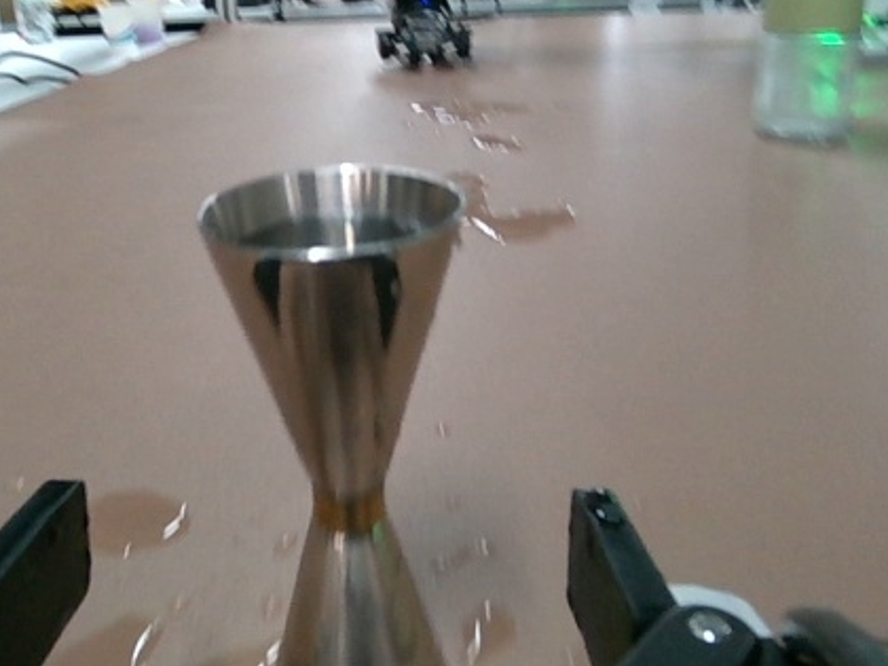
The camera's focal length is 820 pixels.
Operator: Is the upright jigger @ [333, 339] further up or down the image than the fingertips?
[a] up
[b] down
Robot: [a] up
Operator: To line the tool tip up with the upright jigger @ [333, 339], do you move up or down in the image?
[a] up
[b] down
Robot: [a] up
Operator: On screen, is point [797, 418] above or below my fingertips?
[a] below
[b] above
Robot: [b] above
